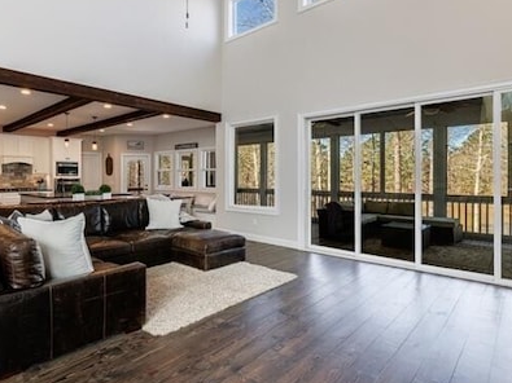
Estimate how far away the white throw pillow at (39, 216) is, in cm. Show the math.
Edges: (25, 215), (53, 217)
Real size ≈ 31.1 cm
Apparent size = sqrt((53 - 25)^2 + (217 - 215)^2) = 28 px
Focal length ≈ 340 px
Depth = focal length * real size / apparent size = 340 * 31.1 / 28 = 377.6 cm
